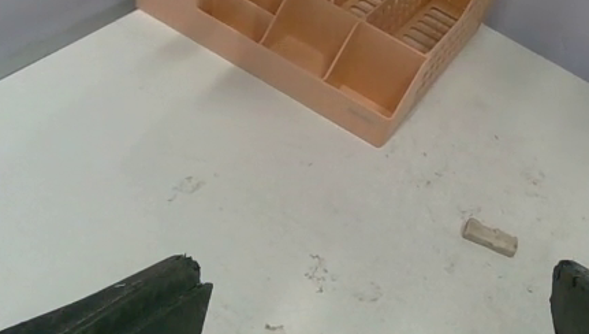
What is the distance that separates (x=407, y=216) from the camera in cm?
57.4

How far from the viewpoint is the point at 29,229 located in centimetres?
50.2

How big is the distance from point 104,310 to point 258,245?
1.370 feet

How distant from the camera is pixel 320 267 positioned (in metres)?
0.519

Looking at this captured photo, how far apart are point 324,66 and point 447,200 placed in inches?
8.04

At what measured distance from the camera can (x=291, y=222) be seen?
1.795 ft

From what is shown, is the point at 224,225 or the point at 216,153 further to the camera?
the point at 216,153

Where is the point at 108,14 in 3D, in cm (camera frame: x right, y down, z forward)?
(-20.1, -16.7, 70.8)

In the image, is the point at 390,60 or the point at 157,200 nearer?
the point at 157,200

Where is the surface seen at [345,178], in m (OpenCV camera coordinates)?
(0.052, 0.012, 0.595)

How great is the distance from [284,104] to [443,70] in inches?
9.02

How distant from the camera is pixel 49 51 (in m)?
0.651

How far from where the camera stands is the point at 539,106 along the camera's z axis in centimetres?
73.8

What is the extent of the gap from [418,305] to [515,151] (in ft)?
0.862

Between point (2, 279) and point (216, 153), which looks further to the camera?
point (216, 153)

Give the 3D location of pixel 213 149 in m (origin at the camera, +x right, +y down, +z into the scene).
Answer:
(-0.075, -0.016, 0.593)

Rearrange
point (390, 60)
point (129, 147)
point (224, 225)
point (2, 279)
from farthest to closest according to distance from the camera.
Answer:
1. point (390, 60)
2. point (129, 147)
3. point (224, 225)
4. point (2, 279)

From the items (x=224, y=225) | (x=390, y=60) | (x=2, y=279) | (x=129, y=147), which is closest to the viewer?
(x=2, y=279)

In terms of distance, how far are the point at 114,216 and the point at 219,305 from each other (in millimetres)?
120

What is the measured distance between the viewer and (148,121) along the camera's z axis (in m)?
0.604

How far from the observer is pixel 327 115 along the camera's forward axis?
0.646 m

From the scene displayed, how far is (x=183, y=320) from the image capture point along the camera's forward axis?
0.139 metres

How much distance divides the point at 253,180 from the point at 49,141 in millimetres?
179
